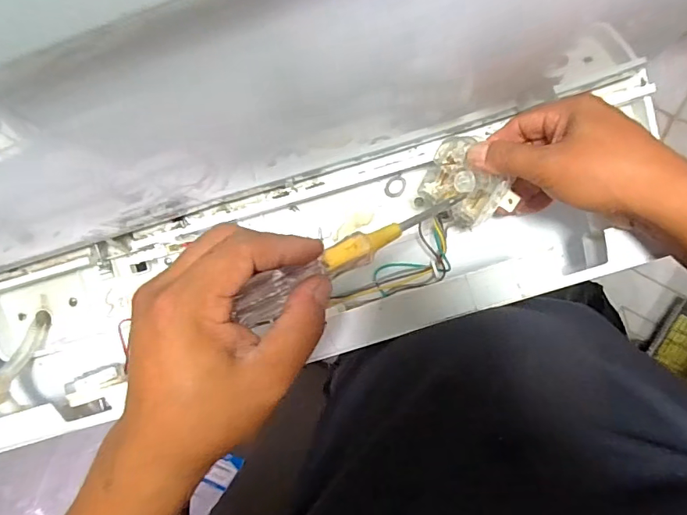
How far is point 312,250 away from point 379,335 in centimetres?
14.0

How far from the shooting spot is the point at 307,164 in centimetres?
48.2

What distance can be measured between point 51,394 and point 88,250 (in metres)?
0.195

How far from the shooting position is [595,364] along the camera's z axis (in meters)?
0.275

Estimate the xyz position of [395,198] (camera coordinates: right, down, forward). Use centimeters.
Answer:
(5.4, -6.1, 46.8)

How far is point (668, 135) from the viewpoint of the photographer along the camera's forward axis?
1.121 meters

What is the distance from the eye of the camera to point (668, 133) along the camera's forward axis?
111.9 centimetres

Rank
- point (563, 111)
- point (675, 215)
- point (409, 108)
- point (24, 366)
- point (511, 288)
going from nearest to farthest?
point (675, 215), point (563, 111), point (511, 288), point (409, 108), point (24, 366)

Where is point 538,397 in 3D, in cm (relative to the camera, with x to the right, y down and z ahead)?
(12.4, 8.9, 28.6)

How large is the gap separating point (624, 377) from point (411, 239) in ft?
0.720

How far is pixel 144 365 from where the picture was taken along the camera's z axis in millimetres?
204

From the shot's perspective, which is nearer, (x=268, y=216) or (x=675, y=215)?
(x=675, y=215)

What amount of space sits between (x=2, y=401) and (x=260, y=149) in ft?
1.234

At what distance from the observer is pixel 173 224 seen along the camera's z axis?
463mm

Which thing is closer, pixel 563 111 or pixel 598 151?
pixel 598 151

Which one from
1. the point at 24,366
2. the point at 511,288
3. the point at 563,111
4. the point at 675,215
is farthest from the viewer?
the point at 24,366

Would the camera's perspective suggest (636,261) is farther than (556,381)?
Yes

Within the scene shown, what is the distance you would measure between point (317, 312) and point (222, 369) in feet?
0.188

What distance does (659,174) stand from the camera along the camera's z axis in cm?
26.7

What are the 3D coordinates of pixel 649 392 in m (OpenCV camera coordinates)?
(0.177, 0.078, 0.259)

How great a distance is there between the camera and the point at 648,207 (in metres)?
0.274

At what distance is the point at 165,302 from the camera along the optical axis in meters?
0.198

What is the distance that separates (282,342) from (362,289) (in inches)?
9.07
